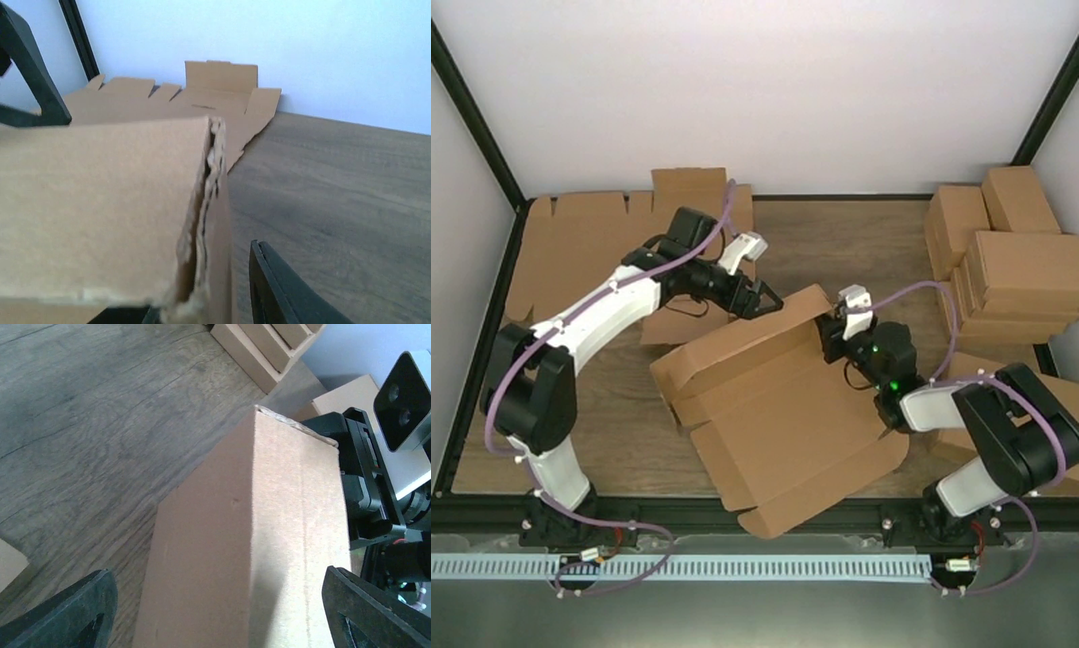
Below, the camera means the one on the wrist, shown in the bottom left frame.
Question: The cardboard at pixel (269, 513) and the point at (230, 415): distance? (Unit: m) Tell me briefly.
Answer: Roughly 0.289 m.

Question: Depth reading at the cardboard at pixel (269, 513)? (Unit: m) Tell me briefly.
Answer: Around 0.117 m.

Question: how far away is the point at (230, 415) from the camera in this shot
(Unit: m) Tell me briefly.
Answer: It's about 0.382 m away.

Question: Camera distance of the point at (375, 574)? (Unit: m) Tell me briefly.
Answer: 0.426 m or so.

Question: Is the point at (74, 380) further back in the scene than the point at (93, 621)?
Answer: Yes

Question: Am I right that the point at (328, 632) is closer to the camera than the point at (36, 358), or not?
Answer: Yes

